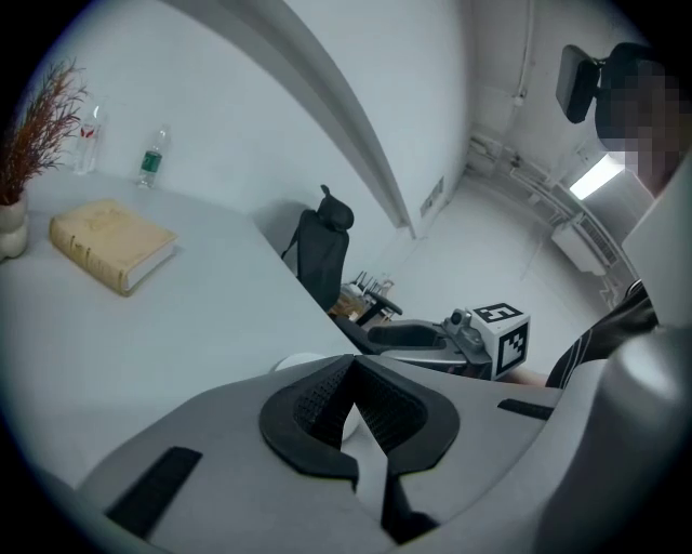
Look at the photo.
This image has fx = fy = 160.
Range to the surface at [370, 274]? In m, please.
=> I'd estimate 2.36 m.
Where along the depth axis is the surface at [373, 297], counting from the camera? In m, please.
=> I'd estimate 1.05 m.
Distance of the surface at [463, 186] from the lens? In m, please.
=> It's about 2.24 m away.
In this image, which is closer: the surface at [466, 287] or the surface at [382, 212]?
=> Pretty sure it's the surface at [382, 212].
